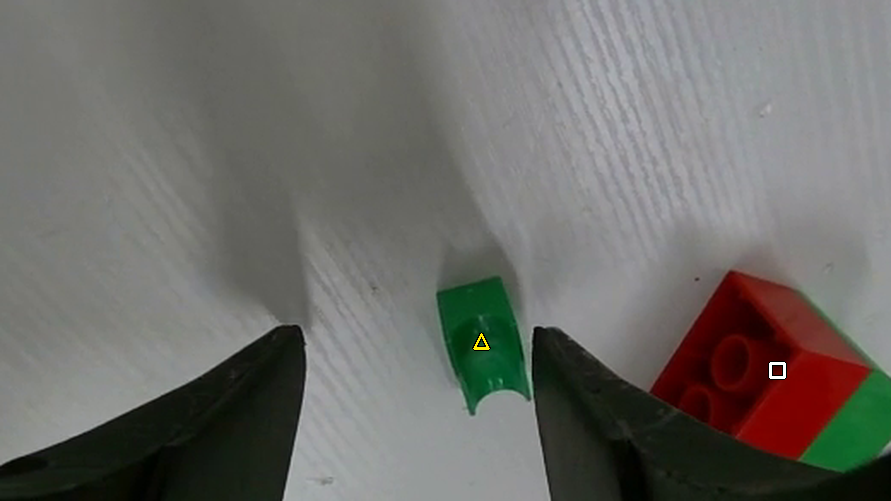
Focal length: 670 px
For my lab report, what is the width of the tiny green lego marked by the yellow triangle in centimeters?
1.6 centimetres
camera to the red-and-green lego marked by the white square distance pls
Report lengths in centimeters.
13.9 centimetres
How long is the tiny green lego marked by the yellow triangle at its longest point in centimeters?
2.5 centimetres
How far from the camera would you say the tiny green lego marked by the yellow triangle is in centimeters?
14.6 centimetres
